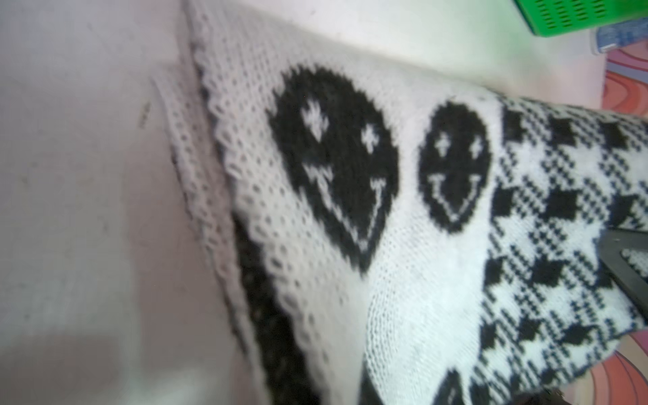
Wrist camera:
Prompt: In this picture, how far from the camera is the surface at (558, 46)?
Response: The z-distance from the camera to the surface at (558, 46) is 0.316 meters.

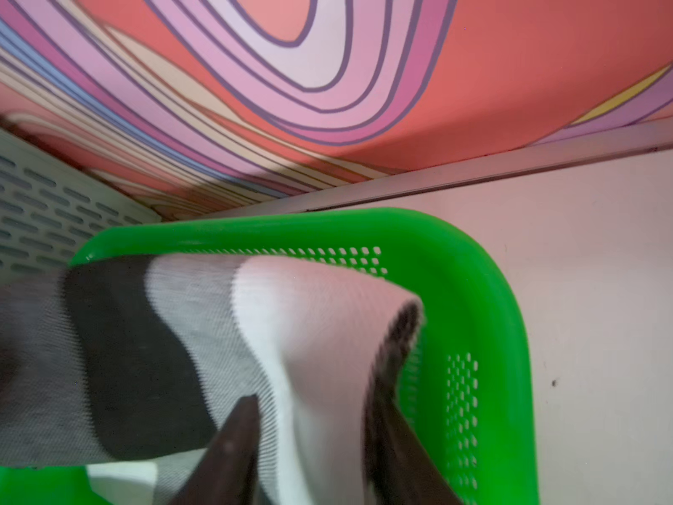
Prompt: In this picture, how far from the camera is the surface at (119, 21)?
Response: The z-distance from the camera to the surface at (119, 21) is 0.180 meters.

